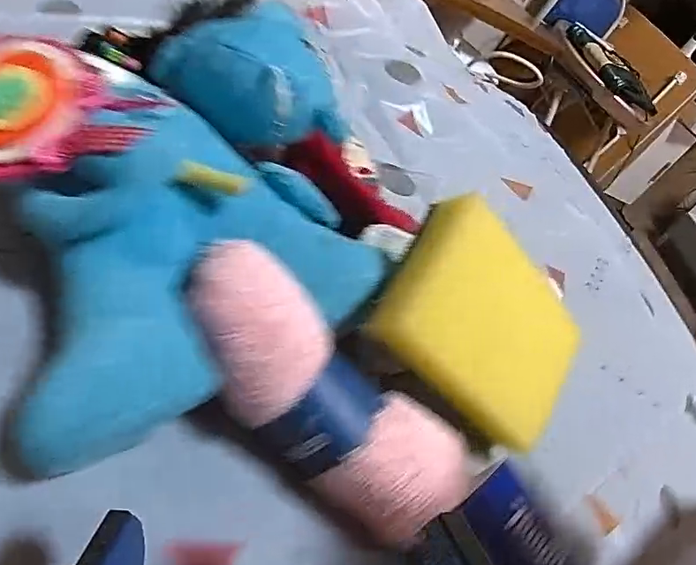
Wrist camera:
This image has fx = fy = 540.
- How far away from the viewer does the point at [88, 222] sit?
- 16.2 cm.
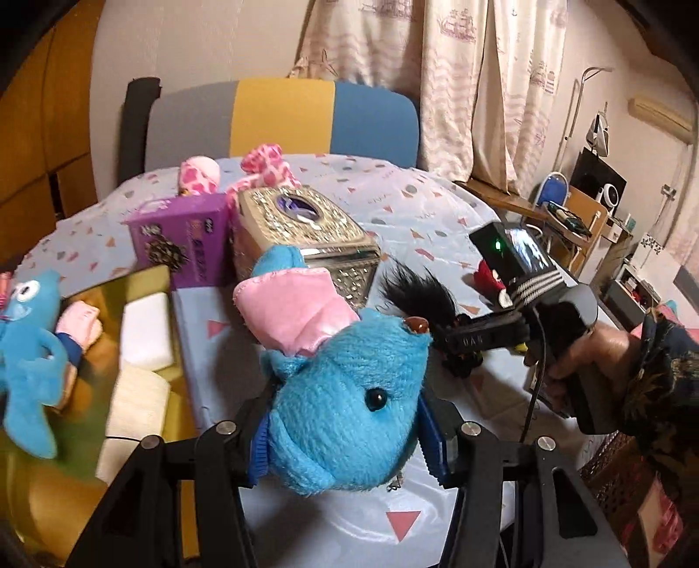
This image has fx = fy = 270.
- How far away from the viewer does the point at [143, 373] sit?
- 16.1 cm.
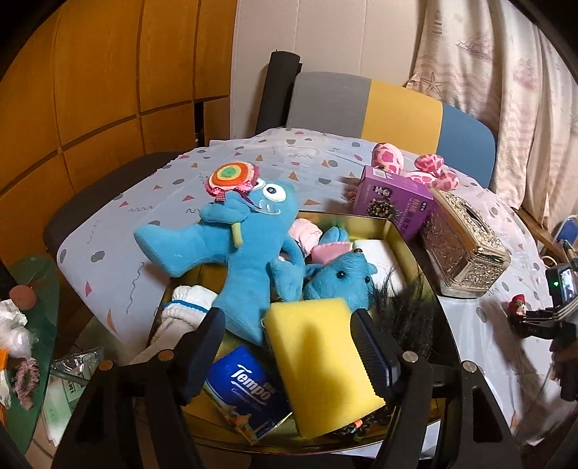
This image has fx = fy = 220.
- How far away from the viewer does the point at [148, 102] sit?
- 63.9 cm.
